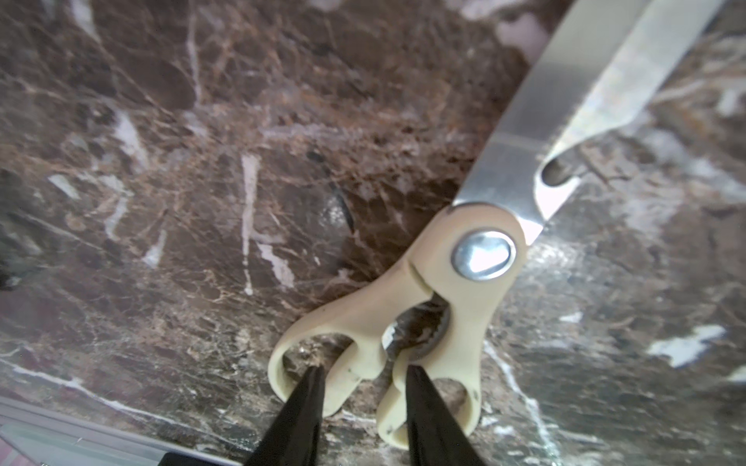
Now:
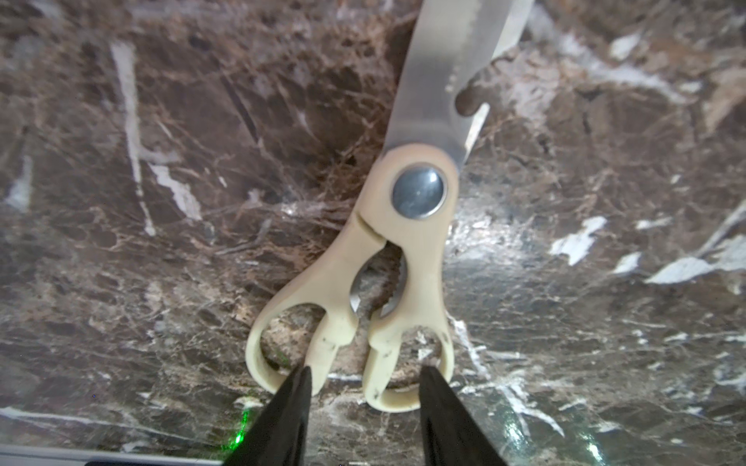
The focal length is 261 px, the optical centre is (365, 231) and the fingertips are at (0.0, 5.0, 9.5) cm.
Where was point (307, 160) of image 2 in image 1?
[397, 250]
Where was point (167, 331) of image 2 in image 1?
[248, 367]
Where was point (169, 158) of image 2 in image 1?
[274, 240]
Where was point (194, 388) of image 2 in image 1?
[262, 413]
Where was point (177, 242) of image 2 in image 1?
[269, 302]
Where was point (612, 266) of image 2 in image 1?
[727, 373]
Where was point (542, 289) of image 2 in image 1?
[634, 384]
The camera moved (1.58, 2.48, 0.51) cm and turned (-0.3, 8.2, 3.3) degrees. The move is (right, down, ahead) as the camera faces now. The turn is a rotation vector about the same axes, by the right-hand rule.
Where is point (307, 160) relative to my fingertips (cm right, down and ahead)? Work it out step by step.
Same point in image 1: (397, 250)
Lens distortion: small
With the camera's turn undone = (397, 250) rotated by (0.3, -8.2, -3.3) degrees = (360, 248)
Shift in y = 248 - 160 = 88 px
Pixels from centre = 248 - 231 = 17 px
Depth = (focal length * move down - pixels from centre * move ahead) / shift = (261 * 2.48 - 17 * 0.51) / 88 = (647.28 - 8.67) / 88 = 638.61 / 88 = 7.3 cm
Right of the camera = (x - centre x) * depth / focal length = (307 - 365) * 7.3 / 261 = -1.6 cm
Down from the camera = (y - centre y) * depth / focal length = (160 - 231) * 7.3 / 261 = -2.0 cm
Offset = (right, down, depth) - fingertips = (-1.6, -2.0, 7.3) - (0.0, 5.0, 9.5) = (-1.6, -7.0, -2.2) cm
If I closed now, would that point be between the fingertips? no
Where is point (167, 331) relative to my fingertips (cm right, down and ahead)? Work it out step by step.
Same point in image 1: (248, 367)
Lens distortion: small, but non-square pixels can throw off triangulation
Estimated depth ~ 11.7 cm
Right of the camera ~ -8.9 cm
Down from the camera ~ 4.2 cm
Offset = (right, down, depth) - fingertips = (-8.9, 4.2, 11.7) - (0.0, 5.0, 9.5) = (-8.9, -0.8, 2.2) cm
If I closed now, would that point be between the fingertips? no
